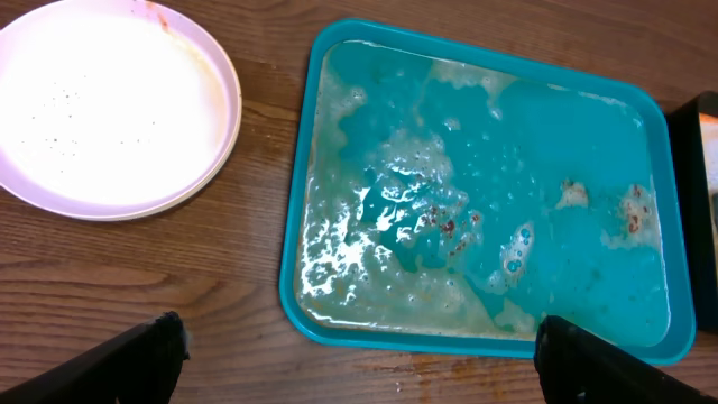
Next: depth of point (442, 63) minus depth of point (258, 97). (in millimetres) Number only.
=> 51
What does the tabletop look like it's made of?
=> It looks like brown wood, with the grain showing.
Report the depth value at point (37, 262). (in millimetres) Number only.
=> 264
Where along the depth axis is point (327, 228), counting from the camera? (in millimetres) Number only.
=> 315
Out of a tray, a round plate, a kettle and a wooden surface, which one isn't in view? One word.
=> Kettle
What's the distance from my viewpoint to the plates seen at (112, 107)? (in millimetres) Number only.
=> 299
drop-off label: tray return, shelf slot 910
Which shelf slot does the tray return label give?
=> Slot 910
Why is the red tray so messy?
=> The tray is teal rather than red, and it has a greasy-looking residue with some dark bits on it.
